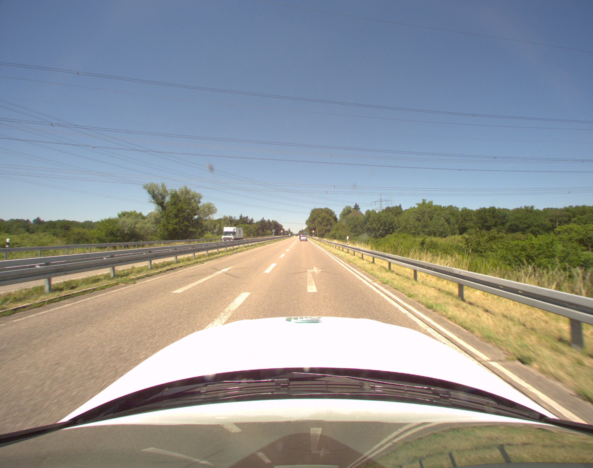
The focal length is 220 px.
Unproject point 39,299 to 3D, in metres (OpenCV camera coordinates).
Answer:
(-5.97, 1.52, 5.07)

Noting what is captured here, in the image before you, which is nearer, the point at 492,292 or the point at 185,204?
the point at 492,292

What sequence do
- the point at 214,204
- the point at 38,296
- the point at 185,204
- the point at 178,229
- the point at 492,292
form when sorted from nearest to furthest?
the point at 492,292 → the point at 38,296 → the point at 178,229 → the point at 185,204 → the point at 214,204

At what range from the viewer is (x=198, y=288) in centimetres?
641

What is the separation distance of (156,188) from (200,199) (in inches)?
478

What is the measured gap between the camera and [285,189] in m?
46.2

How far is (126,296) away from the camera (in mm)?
5734

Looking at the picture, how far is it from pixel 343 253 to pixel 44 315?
14.2m

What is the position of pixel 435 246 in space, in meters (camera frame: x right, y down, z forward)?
(14.29, 1.42, 23.60)

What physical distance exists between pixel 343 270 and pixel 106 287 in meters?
8.09

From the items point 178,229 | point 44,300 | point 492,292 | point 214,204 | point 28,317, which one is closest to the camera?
point 492,292

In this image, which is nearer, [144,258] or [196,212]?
[144,258]

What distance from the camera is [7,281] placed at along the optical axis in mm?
4994

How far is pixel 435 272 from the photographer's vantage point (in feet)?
18.4

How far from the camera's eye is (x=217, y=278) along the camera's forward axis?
26.0 ft

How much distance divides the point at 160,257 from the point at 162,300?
606 cm

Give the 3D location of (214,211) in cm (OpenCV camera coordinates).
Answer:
(-2321, -553, 5940)

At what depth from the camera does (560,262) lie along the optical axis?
35.0 ft

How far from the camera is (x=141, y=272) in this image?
9089mm

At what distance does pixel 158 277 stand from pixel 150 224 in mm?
53464

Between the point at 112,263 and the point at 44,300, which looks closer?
the point at 44,300

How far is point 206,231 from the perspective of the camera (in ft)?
203

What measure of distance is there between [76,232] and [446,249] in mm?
63528
